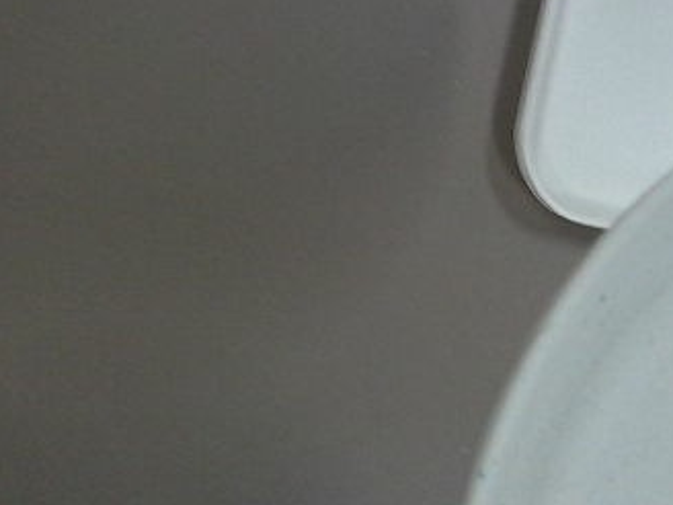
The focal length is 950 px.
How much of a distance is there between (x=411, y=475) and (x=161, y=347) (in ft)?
0.349

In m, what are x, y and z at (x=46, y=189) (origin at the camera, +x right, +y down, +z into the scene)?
(-0.092, -0.020, 0.307)

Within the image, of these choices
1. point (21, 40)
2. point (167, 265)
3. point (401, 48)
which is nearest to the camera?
point (21, 40)

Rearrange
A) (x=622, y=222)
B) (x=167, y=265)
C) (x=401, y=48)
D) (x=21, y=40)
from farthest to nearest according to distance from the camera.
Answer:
1. (x=401, y=48)
2. (x=167, y=265)
3. (x=21, y=40)
4. (x=622, y=222)

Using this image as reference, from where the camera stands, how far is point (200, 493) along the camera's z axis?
1.088 ft

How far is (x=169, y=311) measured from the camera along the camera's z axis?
1.061 feet

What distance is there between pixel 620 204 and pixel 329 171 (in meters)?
0.126

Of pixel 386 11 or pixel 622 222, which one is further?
pixel 386 11

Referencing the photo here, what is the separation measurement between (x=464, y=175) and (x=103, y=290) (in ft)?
0.452

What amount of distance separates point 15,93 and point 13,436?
108mm

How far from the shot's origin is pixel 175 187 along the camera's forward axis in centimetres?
32.1

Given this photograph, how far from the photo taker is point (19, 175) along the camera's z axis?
11.95 inches

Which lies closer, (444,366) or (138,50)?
(138,50)

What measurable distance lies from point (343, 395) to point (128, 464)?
0.254 feet

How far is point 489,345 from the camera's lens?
367 mm

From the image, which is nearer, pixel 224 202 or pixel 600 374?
pixel 600 374

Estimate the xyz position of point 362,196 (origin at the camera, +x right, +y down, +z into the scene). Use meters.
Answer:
(0.009, -0.020, 0.344)

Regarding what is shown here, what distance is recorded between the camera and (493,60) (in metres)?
0.359

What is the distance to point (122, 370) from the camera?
319mm

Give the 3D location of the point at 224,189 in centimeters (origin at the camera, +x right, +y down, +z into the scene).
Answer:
(-3.8, -2.1, 32.7)

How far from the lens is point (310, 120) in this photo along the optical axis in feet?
1.100

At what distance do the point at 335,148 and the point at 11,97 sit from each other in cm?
10.9

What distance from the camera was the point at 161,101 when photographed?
0.317 m
